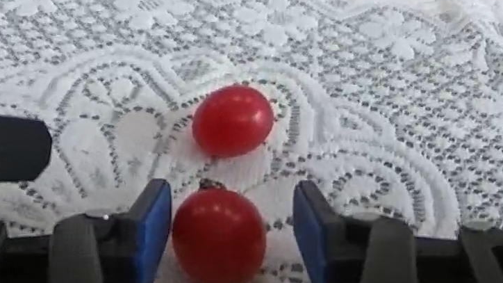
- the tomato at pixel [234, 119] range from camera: 20.2 centimetres.
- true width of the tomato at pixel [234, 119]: 3.2 centimetres.
